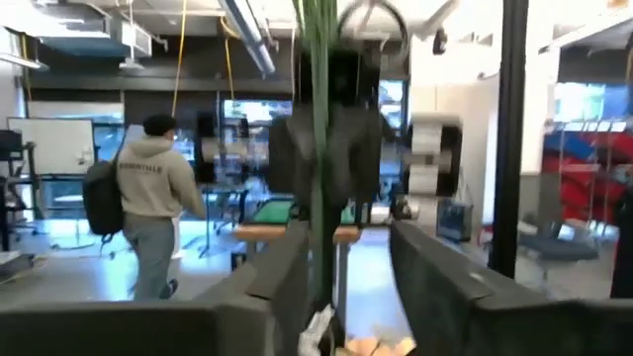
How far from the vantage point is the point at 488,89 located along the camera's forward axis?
4551 mm

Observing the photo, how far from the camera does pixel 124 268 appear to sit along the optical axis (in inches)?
132.60

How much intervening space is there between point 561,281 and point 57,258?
17.338ft

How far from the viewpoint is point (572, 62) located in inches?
165.35

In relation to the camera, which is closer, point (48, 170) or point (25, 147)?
point (25, 147)

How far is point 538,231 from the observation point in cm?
298.6

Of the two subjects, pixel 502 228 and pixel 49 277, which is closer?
pixel 502 228

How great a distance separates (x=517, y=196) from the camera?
615mm

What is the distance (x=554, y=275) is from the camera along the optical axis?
3.176m

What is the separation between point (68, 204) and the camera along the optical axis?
425.2 cm

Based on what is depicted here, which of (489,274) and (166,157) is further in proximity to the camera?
(166,157)

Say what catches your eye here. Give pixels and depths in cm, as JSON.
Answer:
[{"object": "stem", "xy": [318, 148], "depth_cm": 19.5}]

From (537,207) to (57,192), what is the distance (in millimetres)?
5688

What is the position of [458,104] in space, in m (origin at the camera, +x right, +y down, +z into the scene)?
(2.005, -1.112, 4.614)

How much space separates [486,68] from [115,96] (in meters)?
5.314

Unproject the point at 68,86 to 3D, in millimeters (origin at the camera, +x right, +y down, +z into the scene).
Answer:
(-3483, -1314, 4392)

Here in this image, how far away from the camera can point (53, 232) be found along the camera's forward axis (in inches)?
174.01

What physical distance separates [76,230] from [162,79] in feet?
8.077
